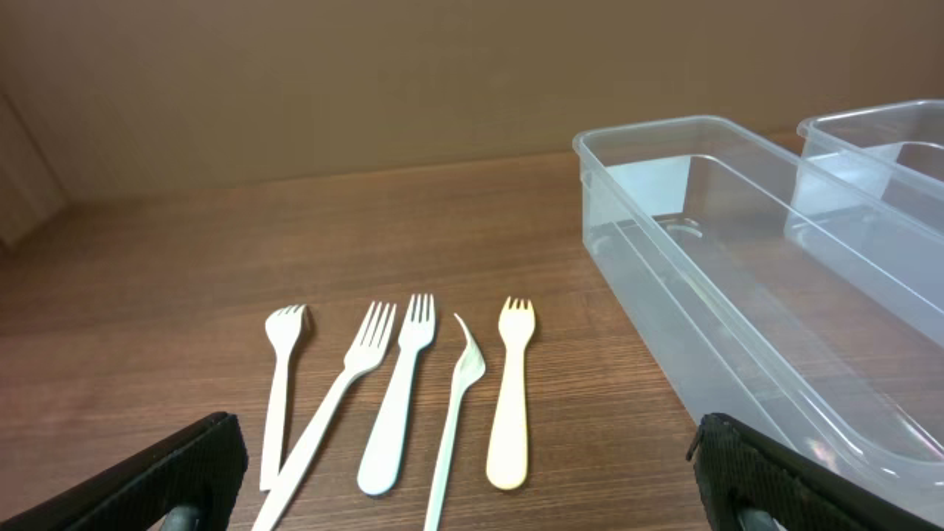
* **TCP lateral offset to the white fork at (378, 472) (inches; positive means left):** +2.0
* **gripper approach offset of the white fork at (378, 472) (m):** 0.117
